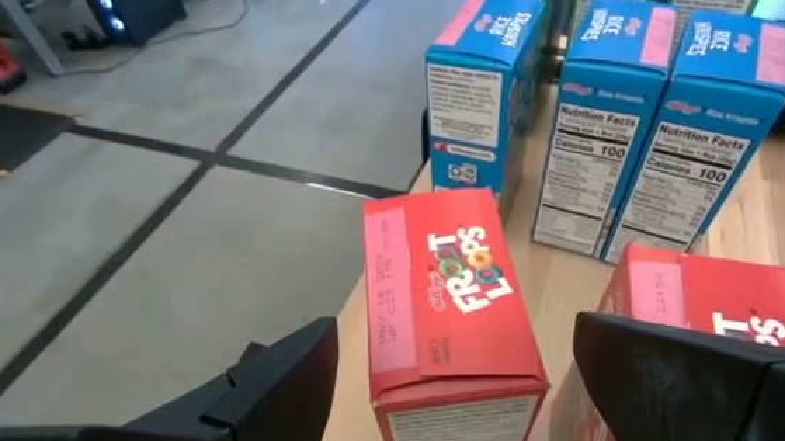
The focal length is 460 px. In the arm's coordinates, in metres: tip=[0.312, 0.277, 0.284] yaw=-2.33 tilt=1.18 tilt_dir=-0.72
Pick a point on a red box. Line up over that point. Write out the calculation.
Red box: pixel (725, 297)
Where the gripper would land: (455, 344)
Offset right in the image: about 0.070 m
Offset up in the image: about 0.012 m
Image right, in the arm's axes = (cos(yaw), sin(yaw)) = (cos(-2.33), sin(-2.33)) = (-0.688, -0.725)
Image up, in the arm's axes = (-sin(yaw), cos(yaw)) = (0.725, -0.688)
Move = offset right * image right + offset up * image up = 0.070 * (-0.688, -0.725) + 0.012 * (0.725, -0.688) = (-0.039, -0.059) m
Target = tip + move = (0.312, 0.277) + (-0.039, -0.059) = (0.273, 0.218) m
Length of the move = sqrt((-0.039)^2 + (-0.059)^2) = 0.071 m
Lined up to begin with (within 0.02 m)? 0.071 >= 0.02, so no
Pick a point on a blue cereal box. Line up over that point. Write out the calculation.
Blue cereal box: pixel (615, 70)
Where the gripper would land: (455, 344)
Offset right in the image: about 0.078 m
Offset up in the image: about 0.130 m
Image right, in the arm's axes = (cos(yaw), sin(yaw)) = (cos(-2.33), sin(-2.33)) = (-0.688, -0.725)
Image up, in the arm's axes = (-sin(yaw), cos(yaw)) = (0.725, -0.688)
Move = offset right * image right + offset up * image up = 0.078 * (-0.688, -0.725) + 0.130 * (0.725, -0.688) = (0.041, -0.146) m
Target = tip + move = (0.312, 0.277) + (0.041, -0.146) = (0.353, 0.131) m
Length of the move = sqrt(0.041^2 + (-0.146)^2) = 0.152 m
Lined up to begin with (within 0.02 m)? 0.152 >= 0.02, so no
